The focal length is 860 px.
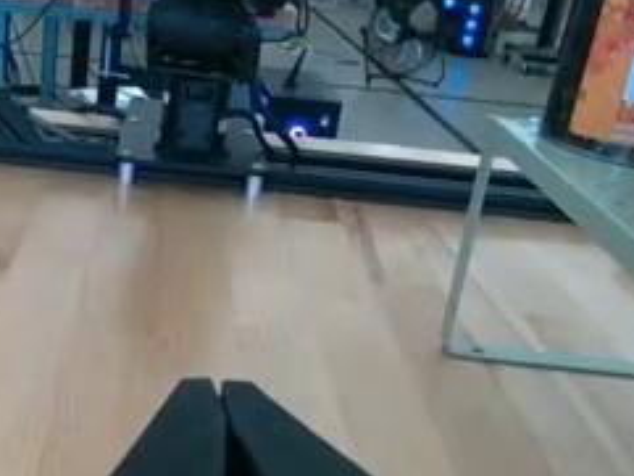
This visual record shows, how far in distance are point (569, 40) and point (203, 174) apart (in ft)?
1.15

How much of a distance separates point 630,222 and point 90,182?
45.4 centimetres

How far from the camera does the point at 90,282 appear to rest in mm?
513

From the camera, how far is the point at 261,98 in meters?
0.74

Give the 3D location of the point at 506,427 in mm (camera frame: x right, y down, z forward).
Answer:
(92, 96, 453)

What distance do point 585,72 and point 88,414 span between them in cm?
27.9

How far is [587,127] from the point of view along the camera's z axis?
0.43 m

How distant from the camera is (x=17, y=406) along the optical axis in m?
0.38

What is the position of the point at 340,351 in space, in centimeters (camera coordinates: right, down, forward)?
(1.1, 6.4, 49.4)

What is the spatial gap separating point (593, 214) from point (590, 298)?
28.9 centimetres

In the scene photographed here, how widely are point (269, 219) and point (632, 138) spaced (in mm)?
308

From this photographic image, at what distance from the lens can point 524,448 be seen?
0.44 meters

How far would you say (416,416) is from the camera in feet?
1.46

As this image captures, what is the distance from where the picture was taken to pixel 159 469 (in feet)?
0.25

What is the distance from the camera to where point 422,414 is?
448mm

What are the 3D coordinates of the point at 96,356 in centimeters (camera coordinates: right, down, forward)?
(-11.7, 6.2, 43.6)

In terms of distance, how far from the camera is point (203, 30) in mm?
667

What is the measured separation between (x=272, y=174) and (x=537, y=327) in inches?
10.30
